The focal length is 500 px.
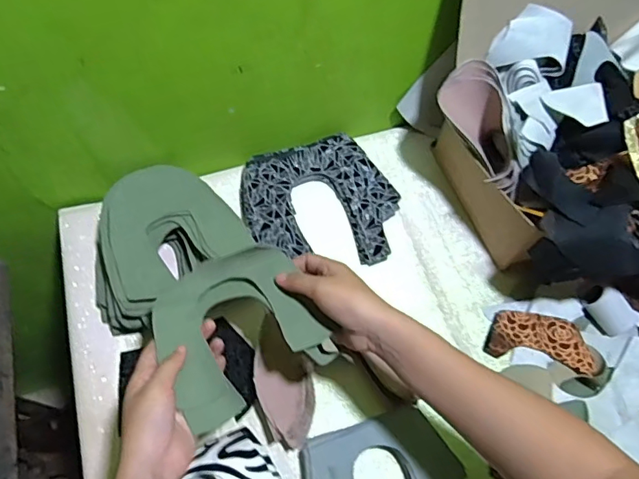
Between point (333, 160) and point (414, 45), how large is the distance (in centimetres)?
17.4

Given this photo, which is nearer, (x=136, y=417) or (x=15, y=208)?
(x=136, y=417)

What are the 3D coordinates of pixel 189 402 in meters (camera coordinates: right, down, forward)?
(-0.114, 0.143, 0.440)

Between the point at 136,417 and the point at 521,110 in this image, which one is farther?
the point at 521,110

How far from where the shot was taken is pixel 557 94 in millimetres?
552

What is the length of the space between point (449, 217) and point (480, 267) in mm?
78

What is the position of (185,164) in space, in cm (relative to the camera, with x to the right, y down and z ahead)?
(-17.7, -9.9, 66.3)

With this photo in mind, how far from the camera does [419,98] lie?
656 mm

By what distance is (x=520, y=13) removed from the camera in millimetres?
542

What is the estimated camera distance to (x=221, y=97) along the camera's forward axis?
0.567 m

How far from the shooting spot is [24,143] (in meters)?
0.547

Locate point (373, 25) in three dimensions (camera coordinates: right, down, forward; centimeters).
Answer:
(5.9, -23.3, 54.6)

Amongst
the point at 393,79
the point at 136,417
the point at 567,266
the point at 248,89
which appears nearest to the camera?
the point at 136,417

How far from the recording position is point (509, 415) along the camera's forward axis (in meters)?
0.376

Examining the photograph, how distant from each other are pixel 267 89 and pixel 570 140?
34.7 centimetres

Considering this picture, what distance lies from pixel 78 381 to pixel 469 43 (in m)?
0.566

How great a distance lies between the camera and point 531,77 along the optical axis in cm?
56.3

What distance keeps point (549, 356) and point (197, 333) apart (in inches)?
15.51

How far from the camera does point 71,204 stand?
2.141ft

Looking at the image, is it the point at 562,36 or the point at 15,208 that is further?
the point at 15,208

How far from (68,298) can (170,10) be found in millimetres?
347

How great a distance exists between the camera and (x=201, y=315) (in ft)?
1.529

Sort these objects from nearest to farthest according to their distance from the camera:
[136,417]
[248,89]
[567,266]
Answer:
[136,417]
[567,266]
[248,89]
